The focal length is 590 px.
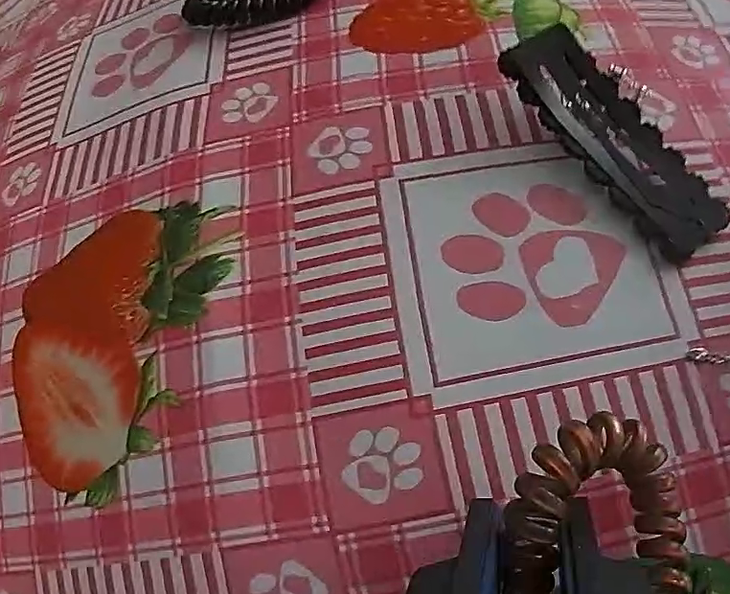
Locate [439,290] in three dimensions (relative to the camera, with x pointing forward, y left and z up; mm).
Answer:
(153, -19, 2)

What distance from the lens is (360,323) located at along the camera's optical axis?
0.153 meters

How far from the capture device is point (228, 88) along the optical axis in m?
0.198

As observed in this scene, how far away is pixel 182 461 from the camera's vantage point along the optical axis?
0.147m

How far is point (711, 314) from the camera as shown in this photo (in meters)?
0.138

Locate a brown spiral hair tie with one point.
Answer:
[626,467]

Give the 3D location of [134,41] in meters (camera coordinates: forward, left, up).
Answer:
(0.223, 0.104, 0.107)

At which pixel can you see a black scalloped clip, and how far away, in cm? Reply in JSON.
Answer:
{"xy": [616, 155], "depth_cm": 15.3}

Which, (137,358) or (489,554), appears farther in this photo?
(137,358)

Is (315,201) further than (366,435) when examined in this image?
Yes

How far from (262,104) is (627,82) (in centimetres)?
12.1

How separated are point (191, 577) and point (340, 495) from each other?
46 mm

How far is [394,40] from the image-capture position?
19.5 centimetres

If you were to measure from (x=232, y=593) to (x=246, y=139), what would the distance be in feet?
0.436

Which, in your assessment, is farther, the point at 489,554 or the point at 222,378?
the point at 222,378

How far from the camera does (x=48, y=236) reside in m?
0.187

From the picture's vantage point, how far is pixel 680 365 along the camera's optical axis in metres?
0.134

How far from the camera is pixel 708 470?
12.2cm

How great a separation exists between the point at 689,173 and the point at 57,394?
0.651 feet
